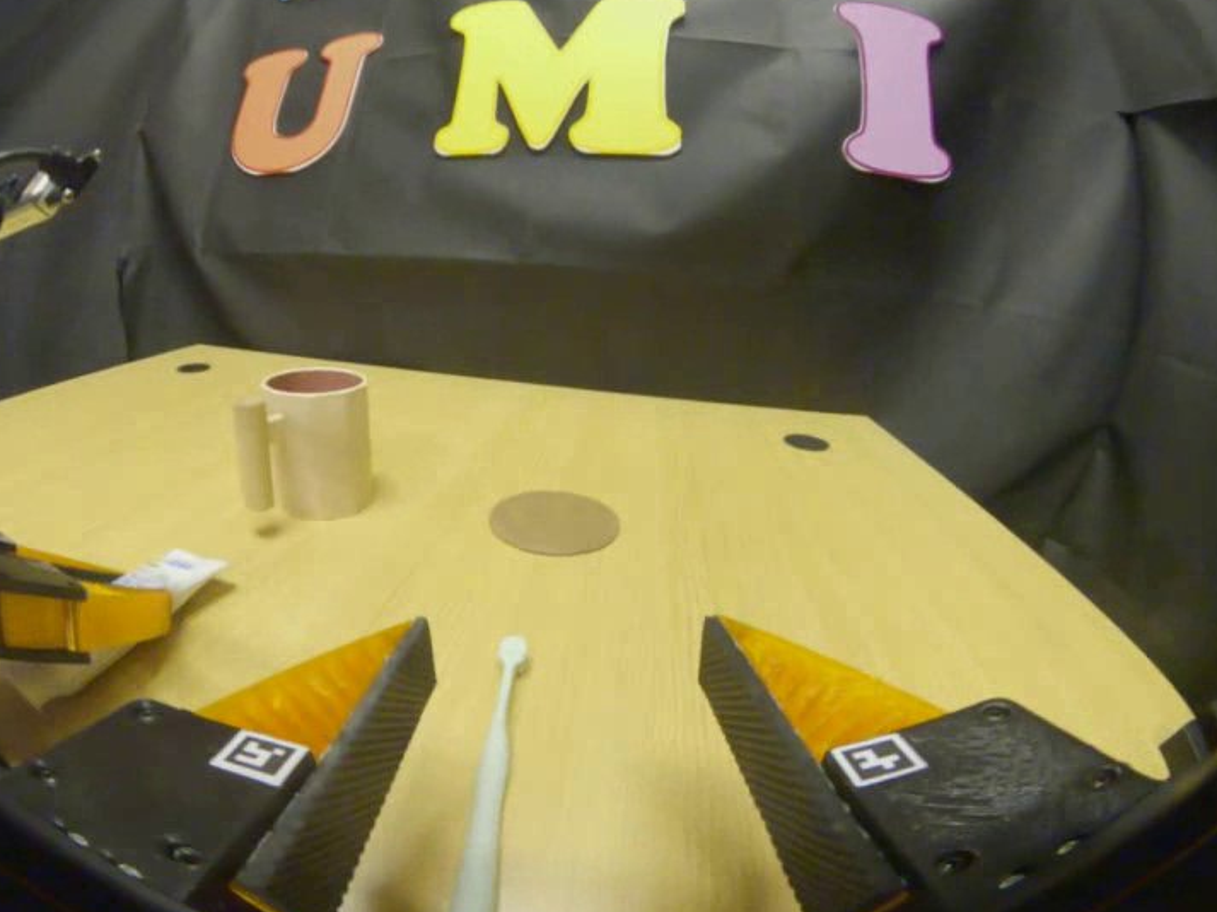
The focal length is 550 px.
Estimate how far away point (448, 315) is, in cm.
75.3
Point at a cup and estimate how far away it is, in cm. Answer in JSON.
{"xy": [316, 441], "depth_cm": 31.3}
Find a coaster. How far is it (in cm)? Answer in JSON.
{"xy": [553, 523], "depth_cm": 36.6}
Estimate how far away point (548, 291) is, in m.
0.723
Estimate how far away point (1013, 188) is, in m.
0.517
